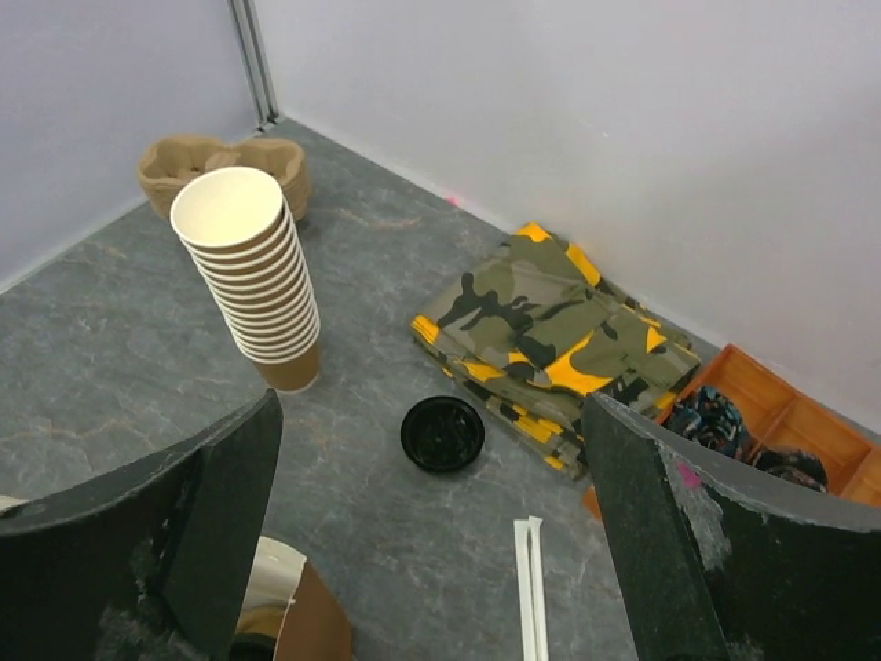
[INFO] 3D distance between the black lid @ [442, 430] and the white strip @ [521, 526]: 0.13 meters
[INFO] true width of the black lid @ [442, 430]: 0.09 meters
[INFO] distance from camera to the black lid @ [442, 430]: 0.59 meters
